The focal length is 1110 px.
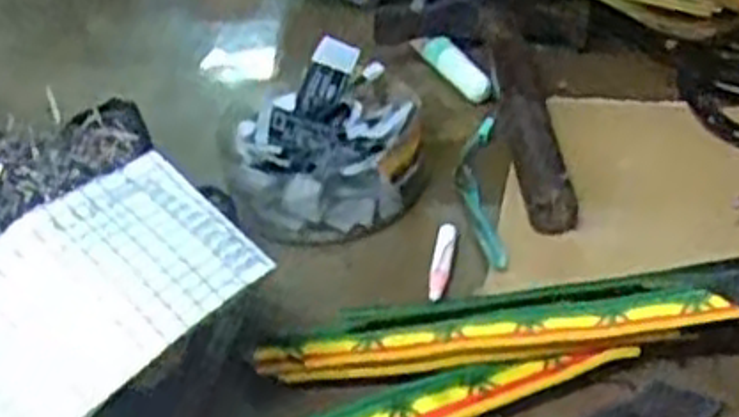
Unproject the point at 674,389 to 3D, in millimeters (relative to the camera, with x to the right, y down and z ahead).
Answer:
(115, 69, 412)

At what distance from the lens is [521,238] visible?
0.49 meters

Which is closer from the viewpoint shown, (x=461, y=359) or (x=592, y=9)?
(x=461, y=359)

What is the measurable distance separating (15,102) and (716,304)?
0.44m

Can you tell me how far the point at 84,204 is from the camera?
1.209 feet

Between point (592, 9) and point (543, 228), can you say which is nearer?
point (543, 228)

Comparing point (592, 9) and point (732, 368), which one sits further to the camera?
point (592, 9)

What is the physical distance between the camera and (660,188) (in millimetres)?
525

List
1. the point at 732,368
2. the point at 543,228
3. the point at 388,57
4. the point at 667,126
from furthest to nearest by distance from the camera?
1. the point at 388,57
2. the point at 667,126
3. the point at 543,228
4. the point at 732,368

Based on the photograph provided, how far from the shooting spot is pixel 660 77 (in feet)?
2.04

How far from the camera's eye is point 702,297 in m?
0.41

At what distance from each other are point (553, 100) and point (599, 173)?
7.1 cm

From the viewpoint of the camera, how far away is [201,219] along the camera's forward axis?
0.38 meters

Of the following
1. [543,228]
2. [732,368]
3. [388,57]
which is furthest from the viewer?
[388,57]

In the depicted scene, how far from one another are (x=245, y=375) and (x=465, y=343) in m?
0.09

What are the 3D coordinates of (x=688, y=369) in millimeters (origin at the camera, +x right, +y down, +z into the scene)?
(123, 62, 419)

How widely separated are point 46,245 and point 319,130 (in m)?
0.20

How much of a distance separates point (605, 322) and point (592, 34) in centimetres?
24.1

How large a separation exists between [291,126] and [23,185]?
0.17 meters

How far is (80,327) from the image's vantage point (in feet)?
1.14

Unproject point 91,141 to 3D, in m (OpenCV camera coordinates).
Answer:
(-0.097, -0.024, 0.397)

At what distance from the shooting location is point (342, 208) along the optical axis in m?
0.52

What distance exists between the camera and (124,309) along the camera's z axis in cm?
35.3
